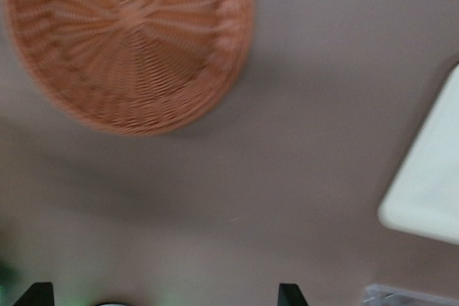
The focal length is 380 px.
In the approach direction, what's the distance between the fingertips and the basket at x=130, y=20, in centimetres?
Estimated 35.5 centimetres.

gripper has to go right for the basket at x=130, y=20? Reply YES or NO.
NO

